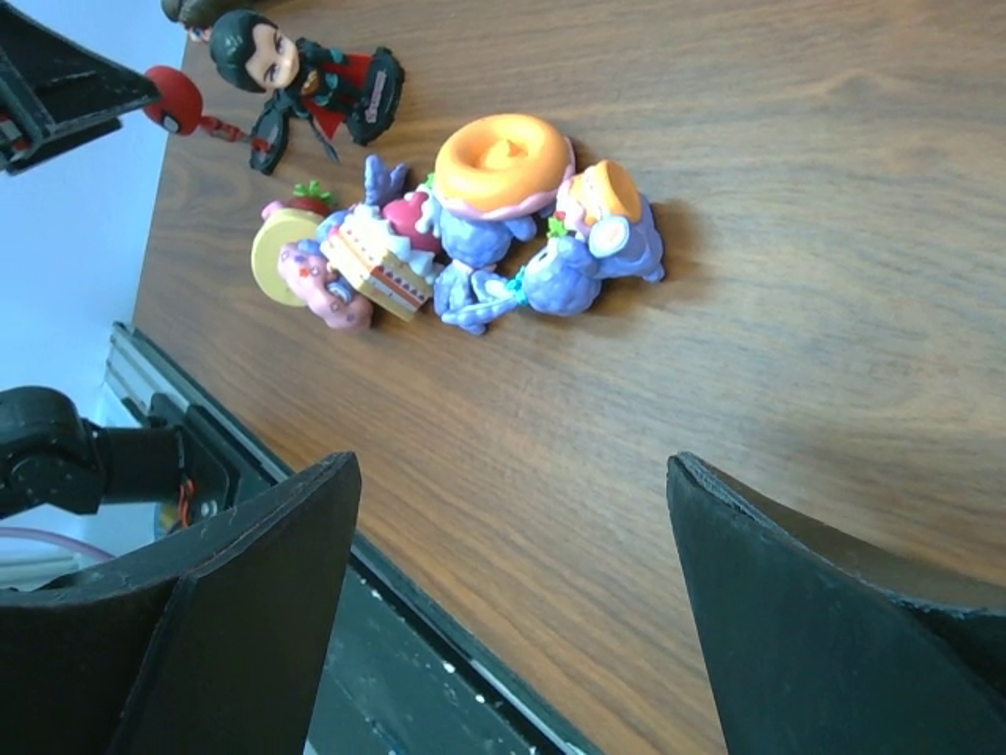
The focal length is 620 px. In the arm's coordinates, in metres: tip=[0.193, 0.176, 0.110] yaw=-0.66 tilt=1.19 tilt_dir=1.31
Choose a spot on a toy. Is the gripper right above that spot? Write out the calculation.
Toy: at (330, 87)
Going straight down, the gripper lands at: (703, 468)
Gap right in the picture: about -0.203 m
Gap up in the picture: about 0.224 m
Picture right, in the arm's axes = (cos(yaw), sin(yaw)) = (cos(-0.66), sin(-0.66)) = (0.790, -0.613)
Picture up, in the arm's axes = (-sin(yaw), cos(yaw)) = (0.613, 0.790)
Move = gap right * picture right + gap up * picture up = -0.203 * (0.790, -0.613) + 0.224 * (0.613, 0.790) = (-0.023, 0.301) m
New position = tip + move = (0.193, 0.176) + (-0.023, 0.301) = (0.170, 0.477) m
Distance to move = sqrt((-0.023)^2 + 0.301^2) = 0.302 m
Lined up (within 0.02 m)? 0.302 >= 0.02, so no
